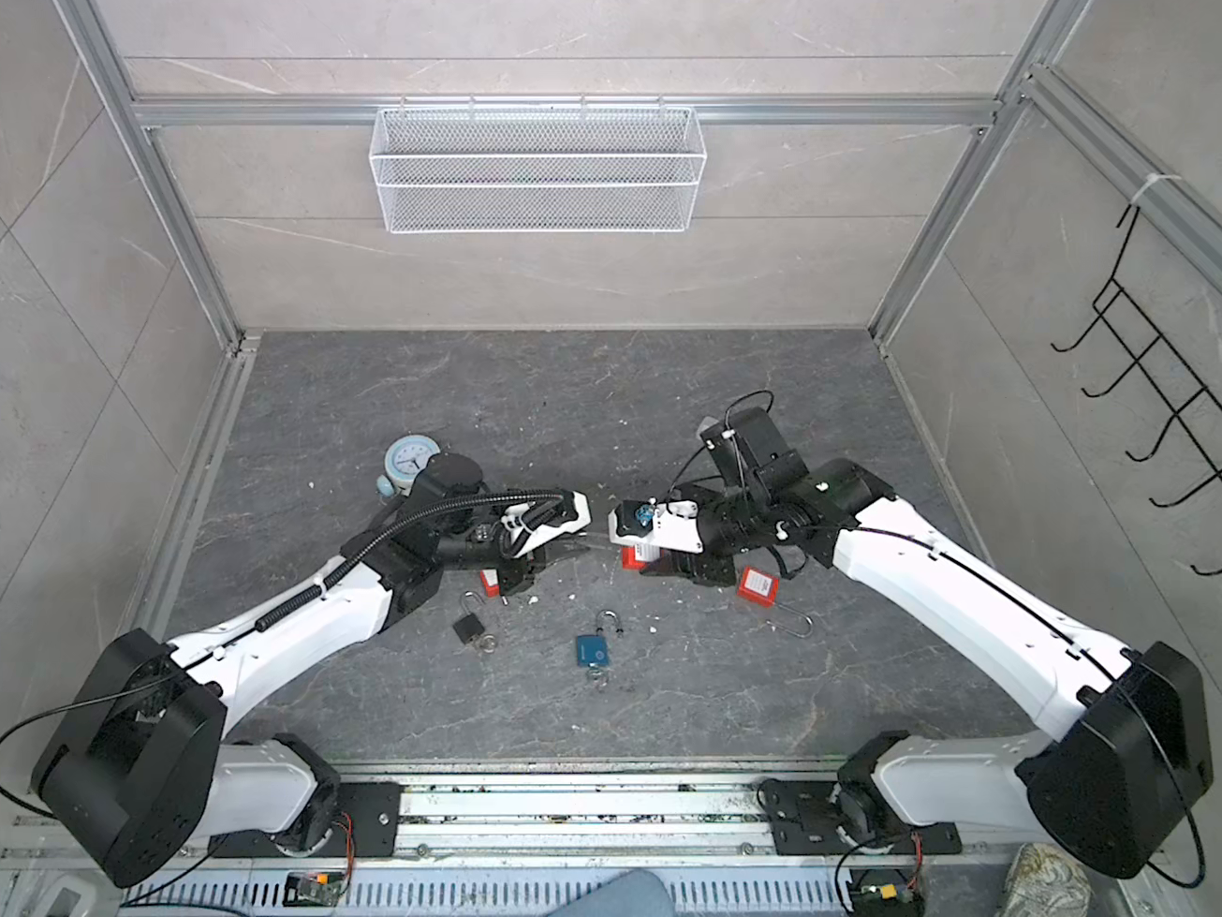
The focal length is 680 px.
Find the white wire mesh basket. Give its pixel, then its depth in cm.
(472, 167), 91.9 cm
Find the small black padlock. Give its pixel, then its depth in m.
(469, 627), 0.893 m
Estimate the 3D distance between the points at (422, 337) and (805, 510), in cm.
81.5
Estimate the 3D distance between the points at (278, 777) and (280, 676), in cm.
15.8
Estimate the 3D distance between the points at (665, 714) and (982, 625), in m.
0.453
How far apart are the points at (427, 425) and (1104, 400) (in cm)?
88.8
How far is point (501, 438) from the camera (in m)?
1.089
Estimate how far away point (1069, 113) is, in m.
0.822
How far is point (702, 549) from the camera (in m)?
0.692
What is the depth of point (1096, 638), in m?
0.441
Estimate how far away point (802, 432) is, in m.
1.104
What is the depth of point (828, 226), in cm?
110.7
